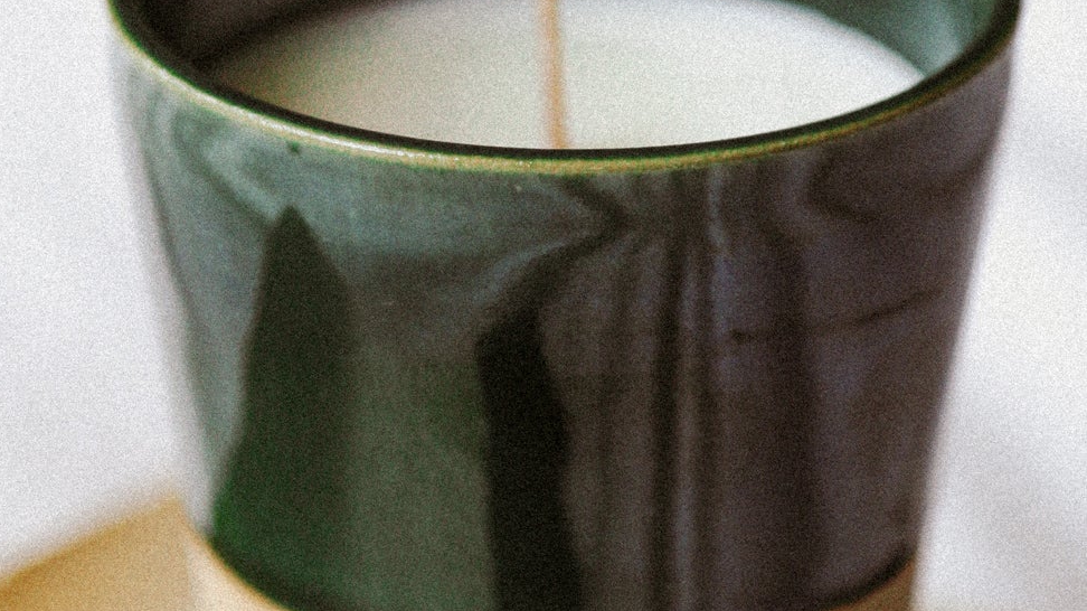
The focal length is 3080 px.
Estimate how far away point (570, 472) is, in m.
0.26
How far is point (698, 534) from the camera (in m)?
0.26
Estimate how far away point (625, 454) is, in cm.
25.7
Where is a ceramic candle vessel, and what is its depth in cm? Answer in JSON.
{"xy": [564, 442], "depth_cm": 25.6}
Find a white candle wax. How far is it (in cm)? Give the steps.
Pixel: (608, 62)
Opposite edges: (216, 74), (910, 67)
Apparent span = √((910 - 216)² + (74 - 67)²) = 694 px
Actual span ≈ 6.7 cm
Distance = focal length × actual span / apparent span = 3080 × 6.7 / 694 = 29.7 cm
